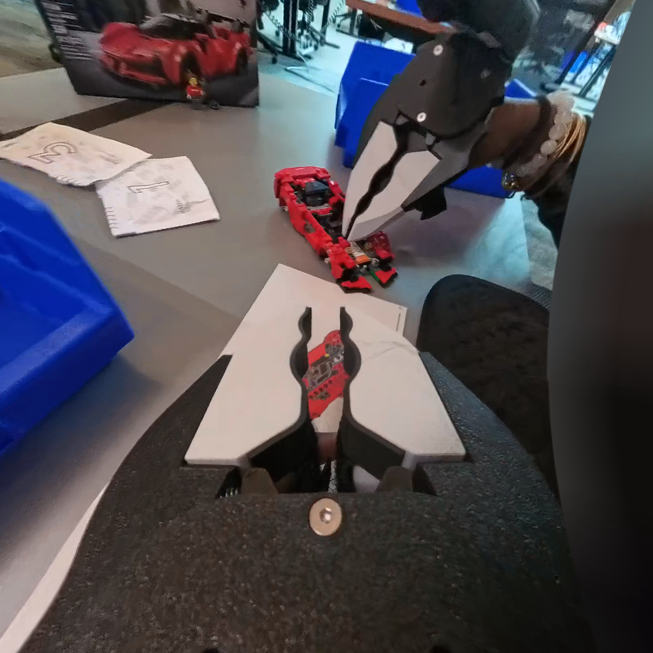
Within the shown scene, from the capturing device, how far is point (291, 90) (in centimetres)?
56.7

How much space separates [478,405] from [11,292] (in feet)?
0.925

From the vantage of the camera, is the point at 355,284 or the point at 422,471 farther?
the point at 355,284

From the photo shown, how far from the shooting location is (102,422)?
159mm

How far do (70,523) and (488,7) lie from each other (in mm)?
331

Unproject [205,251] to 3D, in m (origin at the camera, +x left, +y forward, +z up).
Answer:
(0.112, 0.255, 0.070)

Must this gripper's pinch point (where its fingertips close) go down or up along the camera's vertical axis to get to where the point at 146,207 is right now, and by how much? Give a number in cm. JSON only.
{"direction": "up", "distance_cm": 10.7}

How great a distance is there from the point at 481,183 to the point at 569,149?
20.5 centimetres

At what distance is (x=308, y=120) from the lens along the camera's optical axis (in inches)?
19.11

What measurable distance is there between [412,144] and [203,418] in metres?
0.260

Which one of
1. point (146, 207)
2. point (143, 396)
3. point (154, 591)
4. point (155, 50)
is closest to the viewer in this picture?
point (154, 591)

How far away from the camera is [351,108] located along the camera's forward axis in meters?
0.339

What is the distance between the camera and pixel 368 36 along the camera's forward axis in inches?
56.71

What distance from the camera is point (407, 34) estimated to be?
1.281 metres

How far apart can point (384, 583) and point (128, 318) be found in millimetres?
226

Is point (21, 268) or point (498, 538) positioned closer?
point (498, 538)

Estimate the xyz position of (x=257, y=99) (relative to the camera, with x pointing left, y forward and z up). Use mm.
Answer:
(118, 468, 387)

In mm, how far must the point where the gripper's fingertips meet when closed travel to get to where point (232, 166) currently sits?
310

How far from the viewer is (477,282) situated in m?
0.266

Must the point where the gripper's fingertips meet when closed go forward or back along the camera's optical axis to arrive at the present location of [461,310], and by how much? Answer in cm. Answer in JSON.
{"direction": "forward", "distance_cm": 9.3}

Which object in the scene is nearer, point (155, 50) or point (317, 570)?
point (317, 570)

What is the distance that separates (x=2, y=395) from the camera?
114mm

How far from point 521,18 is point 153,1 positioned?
45.6cm

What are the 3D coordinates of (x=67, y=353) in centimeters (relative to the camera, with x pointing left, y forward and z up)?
(12.4, 13.1, -1.3)

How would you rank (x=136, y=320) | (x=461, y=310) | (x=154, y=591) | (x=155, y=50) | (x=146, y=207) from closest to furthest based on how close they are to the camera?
(x=154, y=591)
(x=136, y=320)
(x=461, y=310)
(x=146, y=207)
(x=155, y=50)

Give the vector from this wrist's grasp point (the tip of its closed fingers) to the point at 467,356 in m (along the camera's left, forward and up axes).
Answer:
(-0.108, 0.065, -0.031)

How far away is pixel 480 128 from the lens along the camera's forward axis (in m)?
0.189
